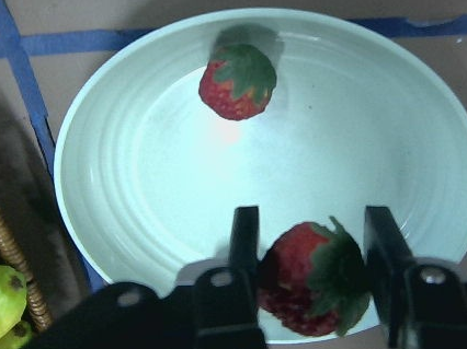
Q1. Is the 7 centimetres opening of the gripper too small for the strawberry @ [314, 283]? (yes/no)
A1. no

Q2. Looking at the frame, which way is the plate @ [360, 128] from the strawberry @ [314, 283], up or down?
A2. up

Q3. Can you tell whether the plate @ [360, 128] is farther from the camera or closer to it than the strawberry @ [314, 283]?
A3. farther

Q4. Should the strawberry @ [314, 283] be slid right or left to be centred horizontally, assuming the camera doesn't move?
A4. left

